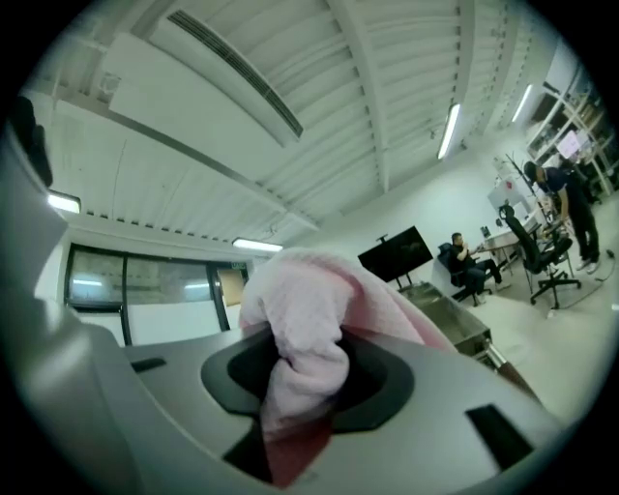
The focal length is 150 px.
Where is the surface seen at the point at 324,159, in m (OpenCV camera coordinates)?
(0.215, -1.238, 1.886)

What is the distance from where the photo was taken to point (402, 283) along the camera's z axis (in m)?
2.523

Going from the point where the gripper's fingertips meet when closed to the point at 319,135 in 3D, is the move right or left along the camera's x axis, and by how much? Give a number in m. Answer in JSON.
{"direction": "right", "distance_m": 0.132}

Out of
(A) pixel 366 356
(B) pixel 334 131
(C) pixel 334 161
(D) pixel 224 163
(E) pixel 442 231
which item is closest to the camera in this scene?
(A) pixel 366 356

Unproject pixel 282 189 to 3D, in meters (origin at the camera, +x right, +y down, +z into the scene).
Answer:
(-0.414, -0.883, 2.188)

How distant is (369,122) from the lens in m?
1.481

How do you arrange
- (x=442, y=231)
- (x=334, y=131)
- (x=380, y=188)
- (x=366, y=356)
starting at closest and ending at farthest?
(x=366, y=356) → (x=334, y=131) → (x=442, y=231) → (x=380, y=188)

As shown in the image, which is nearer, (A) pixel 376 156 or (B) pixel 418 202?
(A) pixel 376 156

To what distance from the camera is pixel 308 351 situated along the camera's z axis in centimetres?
7.1

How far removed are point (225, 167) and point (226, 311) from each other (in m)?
2.661

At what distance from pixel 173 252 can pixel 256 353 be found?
122.82 inches

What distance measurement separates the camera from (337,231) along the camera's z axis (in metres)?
3.377

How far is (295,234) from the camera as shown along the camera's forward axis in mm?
3704

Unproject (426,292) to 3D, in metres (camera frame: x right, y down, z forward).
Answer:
(0.624, 0.248, 0.640)

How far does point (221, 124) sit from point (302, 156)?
3.597ft

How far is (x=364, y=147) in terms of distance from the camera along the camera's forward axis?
1878mm

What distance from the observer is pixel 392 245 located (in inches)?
96.38

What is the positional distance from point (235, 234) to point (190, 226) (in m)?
0.897

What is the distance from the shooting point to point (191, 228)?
2069 millimetres

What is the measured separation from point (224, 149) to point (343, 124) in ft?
4.538

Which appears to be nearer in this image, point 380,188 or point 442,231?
point 442,231

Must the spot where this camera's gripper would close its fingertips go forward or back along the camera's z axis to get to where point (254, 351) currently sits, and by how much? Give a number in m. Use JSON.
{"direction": "back", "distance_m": 0.036}

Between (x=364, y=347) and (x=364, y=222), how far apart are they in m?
3.329

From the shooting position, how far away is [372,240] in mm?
2997

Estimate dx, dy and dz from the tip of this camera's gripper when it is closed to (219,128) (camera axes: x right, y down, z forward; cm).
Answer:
(-70.0, -98.1, 74.2)

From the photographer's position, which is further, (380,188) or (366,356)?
(380,188)

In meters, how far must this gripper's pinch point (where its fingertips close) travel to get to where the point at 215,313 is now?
3.248
